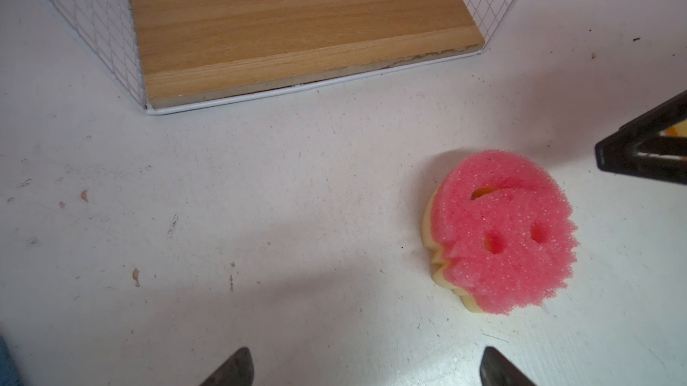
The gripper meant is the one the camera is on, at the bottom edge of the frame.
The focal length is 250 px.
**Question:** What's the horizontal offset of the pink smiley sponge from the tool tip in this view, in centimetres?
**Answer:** right by 9.1

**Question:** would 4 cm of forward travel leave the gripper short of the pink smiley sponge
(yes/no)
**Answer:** Yes

